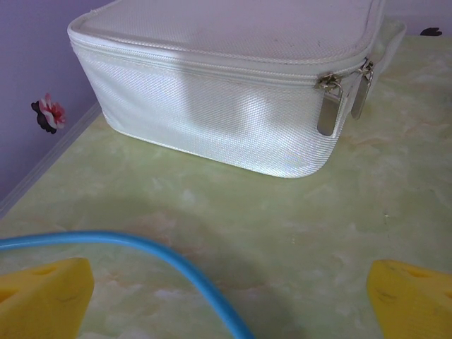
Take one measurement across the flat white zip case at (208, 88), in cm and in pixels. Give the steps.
Physical size ~ 21.1 cm
Endpoints: (92, 88), (371, 88)
Size in pixels = 371 - 92 = 279 px
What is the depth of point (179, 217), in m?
0.20
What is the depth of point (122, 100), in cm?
22.3
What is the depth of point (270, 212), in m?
0.19
